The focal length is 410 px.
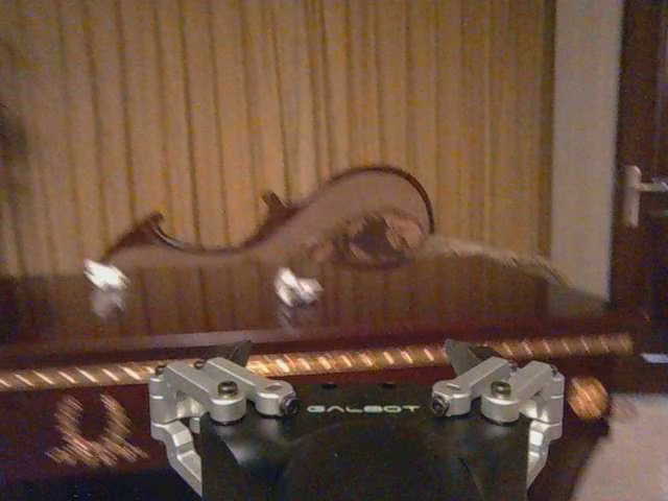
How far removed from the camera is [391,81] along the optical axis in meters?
2.45

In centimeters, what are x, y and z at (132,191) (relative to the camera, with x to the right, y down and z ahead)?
(-117.5, -36.9, 241.5)

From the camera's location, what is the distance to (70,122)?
2.33m

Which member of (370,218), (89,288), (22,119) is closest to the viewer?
(89,288)

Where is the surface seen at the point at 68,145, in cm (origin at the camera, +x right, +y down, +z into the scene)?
(-151.6, -62.7, 234.6)

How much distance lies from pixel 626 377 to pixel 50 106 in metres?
3.27

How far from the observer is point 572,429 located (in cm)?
45.5

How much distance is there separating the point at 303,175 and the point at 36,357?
214.2cm

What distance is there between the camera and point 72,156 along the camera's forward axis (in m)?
2.36

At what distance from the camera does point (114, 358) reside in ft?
1.35

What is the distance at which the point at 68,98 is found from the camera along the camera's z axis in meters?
2.31

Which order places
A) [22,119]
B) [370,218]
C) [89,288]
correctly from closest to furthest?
1. [89,288]
2. [370,218]
3. [22,119]

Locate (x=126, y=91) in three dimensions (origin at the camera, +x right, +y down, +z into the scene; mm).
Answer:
(-1166, -935, 2328)

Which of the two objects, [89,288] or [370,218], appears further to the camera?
[370,218]

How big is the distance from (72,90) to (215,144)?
0.85 m

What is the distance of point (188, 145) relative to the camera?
7.869 feet

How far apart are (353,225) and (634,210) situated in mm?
1181

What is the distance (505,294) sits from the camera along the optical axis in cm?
52.7

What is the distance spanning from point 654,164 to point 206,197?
222.4cm

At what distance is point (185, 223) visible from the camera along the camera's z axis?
97.09 inches

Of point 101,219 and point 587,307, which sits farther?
point 101,219

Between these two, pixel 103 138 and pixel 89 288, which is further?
pixel 103 138

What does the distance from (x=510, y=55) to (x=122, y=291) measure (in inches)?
105.11
